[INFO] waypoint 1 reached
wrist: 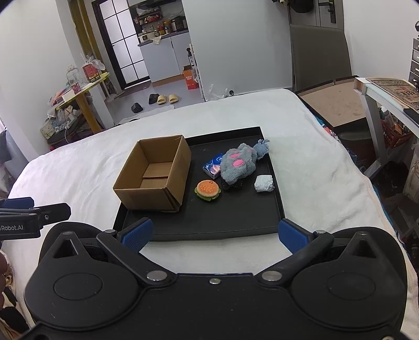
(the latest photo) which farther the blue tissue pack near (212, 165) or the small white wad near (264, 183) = the blue tissue pack
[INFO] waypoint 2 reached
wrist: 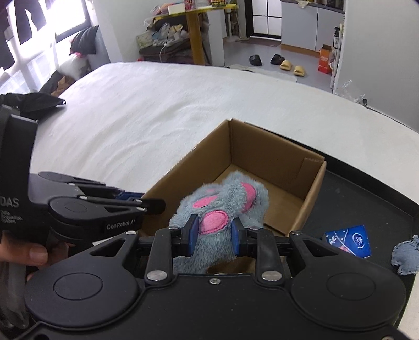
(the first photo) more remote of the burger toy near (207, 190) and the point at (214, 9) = the point at (214, 9)
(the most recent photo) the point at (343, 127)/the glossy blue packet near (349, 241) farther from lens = the point at (343, 127)
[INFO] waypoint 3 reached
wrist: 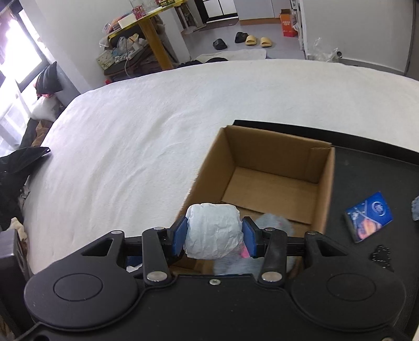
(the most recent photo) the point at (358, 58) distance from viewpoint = 101 centimeters
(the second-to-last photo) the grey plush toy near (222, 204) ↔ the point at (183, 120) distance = 39 centimeters
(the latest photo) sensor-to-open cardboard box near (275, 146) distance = 26 centimeters
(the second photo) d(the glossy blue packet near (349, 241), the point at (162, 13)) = 129 centimeters
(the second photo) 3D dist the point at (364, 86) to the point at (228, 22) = 238 centimeters
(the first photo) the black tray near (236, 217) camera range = 45 centimeters
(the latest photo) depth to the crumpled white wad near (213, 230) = 12 centimeters
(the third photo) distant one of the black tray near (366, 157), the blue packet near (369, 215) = the black tray
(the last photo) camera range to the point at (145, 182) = 41 centimeters
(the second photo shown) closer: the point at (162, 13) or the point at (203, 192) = the point at (203, 192)
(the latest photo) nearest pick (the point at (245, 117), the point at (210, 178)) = the point at (210, 178)
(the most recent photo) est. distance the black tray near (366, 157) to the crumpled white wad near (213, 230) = 32 centimeters
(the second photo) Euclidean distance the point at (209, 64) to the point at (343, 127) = 158 centimeters
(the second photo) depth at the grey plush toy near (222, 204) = 14 centimeters
